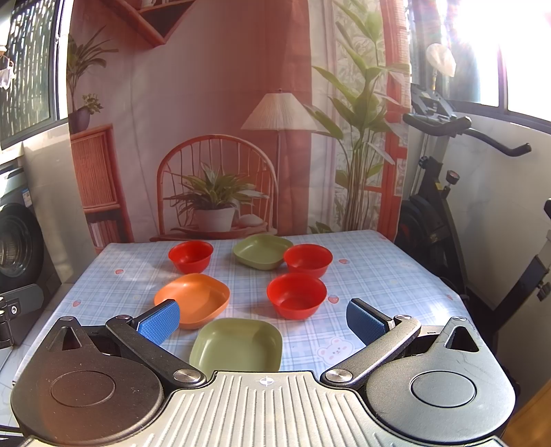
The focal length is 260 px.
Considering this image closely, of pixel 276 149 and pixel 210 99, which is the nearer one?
pixel 210 99

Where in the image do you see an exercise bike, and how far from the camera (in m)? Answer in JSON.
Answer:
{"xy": [445, 206], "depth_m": 0.789}

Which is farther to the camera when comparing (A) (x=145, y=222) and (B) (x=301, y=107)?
(A) (x=145, y=222)

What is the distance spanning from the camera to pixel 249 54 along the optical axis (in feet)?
2.11

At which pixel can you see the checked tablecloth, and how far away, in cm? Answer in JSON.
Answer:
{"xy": [372, 274], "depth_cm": 61.0}

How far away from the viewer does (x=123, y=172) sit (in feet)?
2.54

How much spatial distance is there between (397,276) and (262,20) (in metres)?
0.86

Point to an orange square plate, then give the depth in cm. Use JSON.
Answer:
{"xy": [196, 297], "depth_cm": 55.5}

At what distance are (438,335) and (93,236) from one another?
1087 millimetres

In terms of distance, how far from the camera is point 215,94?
0.69 metres

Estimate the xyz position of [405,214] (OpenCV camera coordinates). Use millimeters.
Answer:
(633, -114, 1025)

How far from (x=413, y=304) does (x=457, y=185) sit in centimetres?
85.0

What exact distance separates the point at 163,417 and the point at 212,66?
33.39 inches

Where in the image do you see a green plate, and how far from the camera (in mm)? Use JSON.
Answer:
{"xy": [262, 251], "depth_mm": 730}

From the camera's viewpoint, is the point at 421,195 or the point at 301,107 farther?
the point at 421,195

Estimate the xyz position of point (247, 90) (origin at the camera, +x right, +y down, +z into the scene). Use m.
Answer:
(-0.052, -0.461, 0.700)

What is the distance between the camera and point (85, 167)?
0.74 meters

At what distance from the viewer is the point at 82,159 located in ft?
2.38

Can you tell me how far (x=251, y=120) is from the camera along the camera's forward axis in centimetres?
74.7

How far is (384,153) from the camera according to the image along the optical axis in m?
0.83

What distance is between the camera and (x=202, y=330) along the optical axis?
431 millimetres
